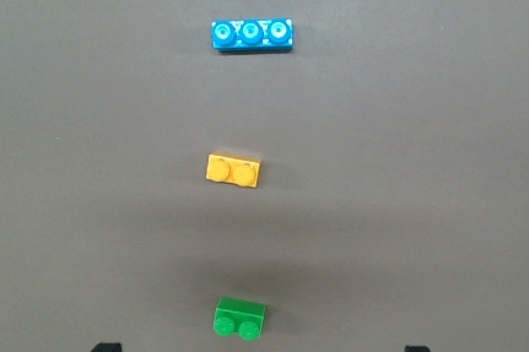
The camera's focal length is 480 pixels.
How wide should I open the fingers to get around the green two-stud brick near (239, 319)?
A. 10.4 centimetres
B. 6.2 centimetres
B
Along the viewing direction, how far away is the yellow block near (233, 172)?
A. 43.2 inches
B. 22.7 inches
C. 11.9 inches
B
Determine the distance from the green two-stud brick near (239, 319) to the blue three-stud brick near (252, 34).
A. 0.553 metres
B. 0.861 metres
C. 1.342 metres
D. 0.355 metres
D
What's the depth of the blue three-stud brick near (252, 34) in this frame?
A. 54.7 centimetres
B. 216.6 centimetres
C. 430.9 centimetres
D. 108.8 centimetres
A
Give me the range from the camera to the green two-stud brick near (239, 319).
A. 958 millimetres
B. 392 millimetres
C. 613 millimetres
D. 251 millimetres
C
